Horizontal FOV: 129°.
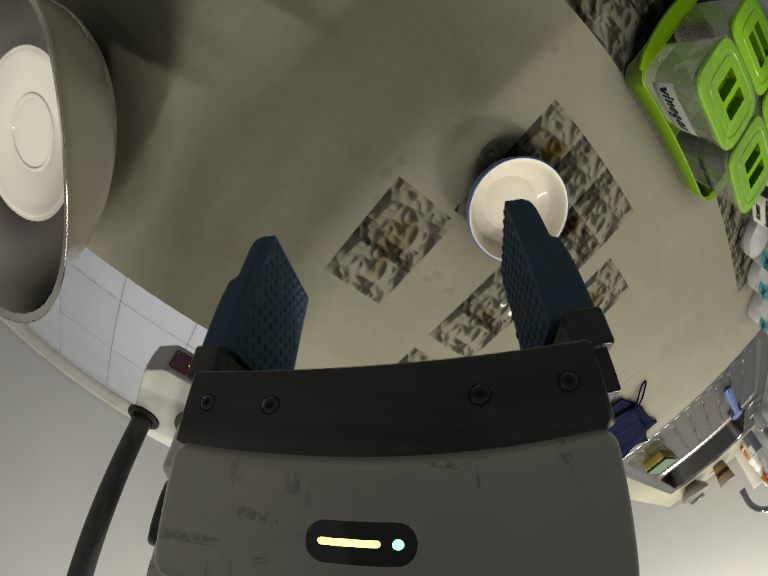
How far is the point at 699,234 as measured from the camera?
277 mm

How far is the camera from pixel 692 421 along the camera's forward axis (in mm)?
530

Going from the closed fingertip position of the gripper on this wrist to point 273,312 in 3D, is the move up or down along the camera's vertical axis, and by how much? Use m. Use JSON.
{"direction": "down", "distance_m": 0.022}

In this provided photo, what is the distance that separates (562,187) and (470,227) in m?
0.079

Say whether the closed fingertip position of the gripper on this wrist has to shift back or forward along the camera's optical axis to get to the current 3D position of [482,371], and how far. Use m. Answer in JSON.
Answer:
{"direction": "back", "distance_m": 0.067}

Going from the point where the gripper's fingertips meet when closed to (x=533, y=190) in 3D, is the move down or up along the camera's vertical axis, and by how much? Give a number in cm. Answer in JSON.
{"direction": "up", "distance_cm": 6.5}

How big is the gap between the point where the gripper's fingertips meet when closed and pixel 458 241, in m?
0.160

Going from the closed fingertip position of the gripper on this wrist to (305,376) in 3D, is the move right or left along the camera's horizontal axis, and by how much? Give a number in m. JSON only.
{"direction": "left", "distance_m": 0.021}

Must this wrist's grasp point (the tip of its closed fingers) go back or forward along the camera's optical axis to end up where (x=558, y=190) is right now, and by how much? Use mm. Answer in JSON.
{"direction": "forward", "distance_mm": 101}

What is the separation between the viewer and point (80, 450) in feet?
4.010

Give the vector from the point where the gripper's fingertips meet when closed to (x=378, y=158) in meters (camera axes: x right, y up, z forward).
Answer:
(-0.008, 0.083, 0.109)

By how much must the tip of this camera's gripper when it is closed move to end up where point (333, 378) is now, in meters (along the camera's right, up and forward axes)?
(-0.014, -0.032, -0.062)

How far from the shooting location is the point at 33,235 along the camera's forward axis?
0.199 meters

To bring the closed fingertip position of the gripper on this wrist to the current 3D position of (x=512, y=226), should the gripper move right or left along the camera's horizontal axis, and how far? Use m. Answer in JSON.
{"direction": "right", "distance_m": 0.038}

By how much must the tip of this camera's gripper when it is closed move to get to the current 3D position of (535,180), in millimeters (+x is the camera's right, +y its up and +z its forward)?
(115, 71, 110)

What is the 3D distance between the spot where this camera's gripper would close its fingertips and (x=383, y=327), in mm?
198

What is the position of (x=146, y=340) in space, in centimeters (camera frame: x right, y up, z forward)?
(-118.9, -26.3, 140.5)

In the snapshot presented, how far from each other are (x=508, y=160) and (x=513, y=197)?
4.4 centimetres

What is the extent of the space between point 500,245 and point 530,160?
2.97 inches

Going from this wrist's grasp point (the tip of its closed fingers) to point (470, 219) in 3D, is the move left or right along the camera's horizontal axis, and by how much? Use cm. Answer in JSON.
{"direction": "right", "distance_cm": 5.8}
